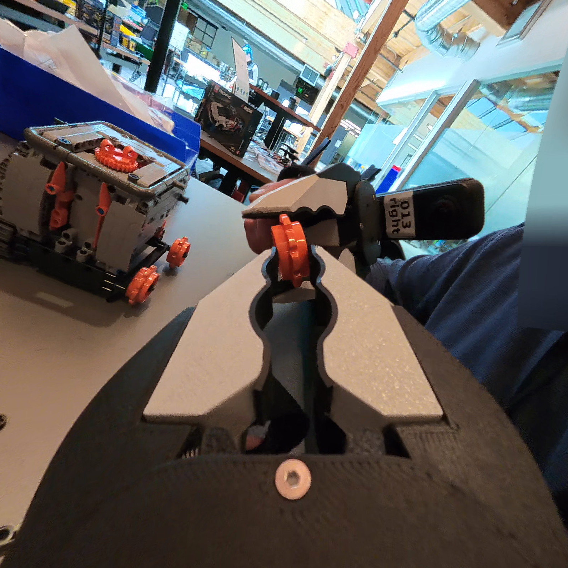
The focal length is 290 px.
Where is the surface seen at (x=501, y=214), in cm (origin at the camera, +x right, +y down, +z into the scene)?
(250.6, -81.1, 319.8)

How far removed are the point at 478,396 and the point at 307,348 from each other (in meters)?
0.277

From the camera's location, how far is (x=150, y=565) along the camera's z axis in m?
0.042

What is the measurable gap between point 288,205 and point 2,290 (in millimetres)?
228

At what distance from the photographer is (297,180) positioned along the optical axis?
17.6 cm

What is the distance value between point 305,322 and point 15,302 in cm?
27.9

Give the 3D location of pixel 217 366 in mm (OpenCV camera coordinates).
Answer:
(-17, 21, 75)

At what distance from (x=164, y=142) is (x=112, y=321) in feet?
0.946

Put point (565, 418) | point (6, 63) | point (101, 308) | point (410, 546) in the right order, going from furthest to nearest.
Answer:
point (6, 63) → point (101, 308) → point (565, 418) → point (410, 546)

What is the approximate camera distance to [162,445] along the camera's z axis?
2.34 inches

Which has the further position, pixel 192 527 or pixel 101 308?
pixel 101 308

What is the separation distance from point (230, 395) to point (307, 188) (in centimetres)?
13.9

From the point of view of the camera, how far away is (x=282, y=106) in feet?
7.714

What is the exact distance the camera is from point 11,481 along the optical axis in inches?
5.88

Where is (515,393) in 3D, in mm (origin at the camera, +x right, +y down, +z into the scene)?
(192, 90, 231)

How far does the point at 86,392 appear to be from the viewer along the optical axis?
7.73 inches

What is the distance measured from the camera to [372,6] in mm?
4050

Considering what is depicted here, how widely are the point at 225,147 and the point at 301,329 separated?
1.579 meters

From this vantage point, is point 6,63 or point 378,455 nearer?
point 378,455

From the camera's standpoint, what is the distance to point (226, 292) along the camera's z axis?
0.334ft

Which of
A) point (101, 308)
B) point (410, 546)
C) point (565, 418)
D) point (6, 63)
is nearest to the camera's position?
point (410, 546)

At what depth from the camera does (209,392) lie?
0.226 ft

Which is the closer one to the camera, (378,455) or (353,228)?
(378,455)
